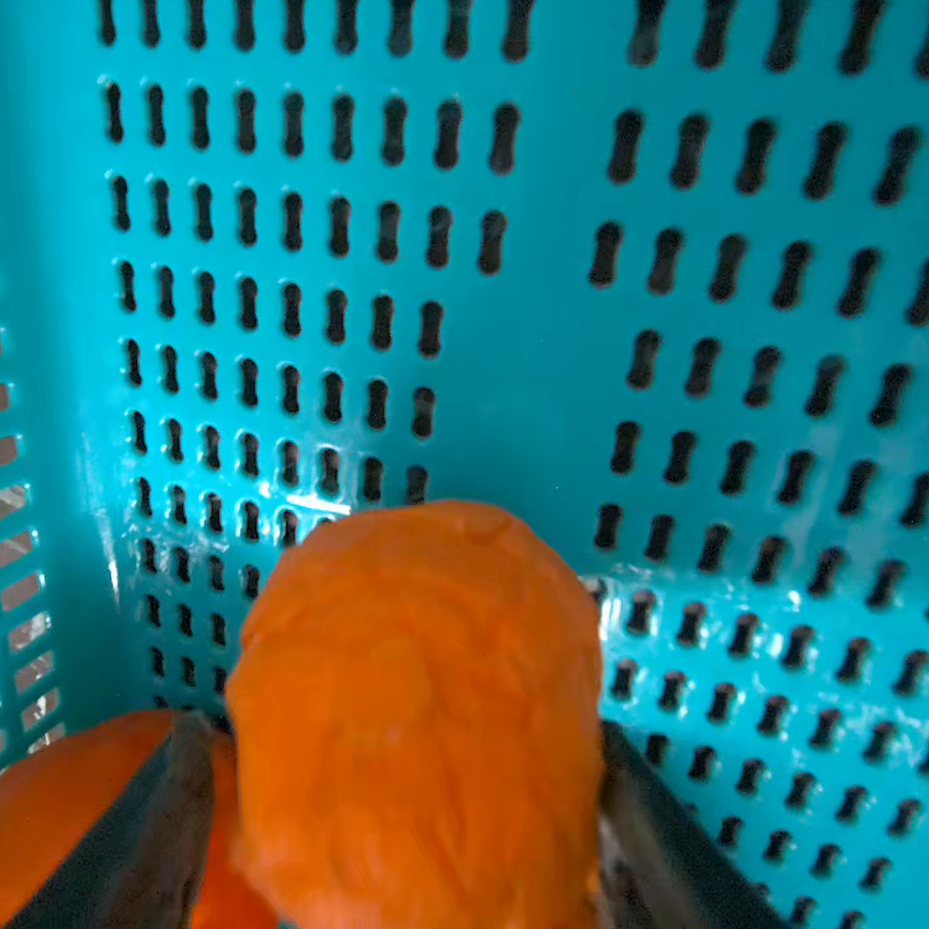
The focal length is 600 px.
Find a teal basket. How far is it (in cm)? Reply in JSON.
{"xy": [121, 217], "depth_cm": 11.5}
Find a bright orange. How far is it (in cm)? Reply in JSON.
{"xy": [412, 696], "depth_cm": 7.3}
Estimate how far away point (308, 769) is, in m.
0.07
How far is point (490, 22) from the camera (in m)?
0.09
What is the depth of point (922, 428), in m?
0.09
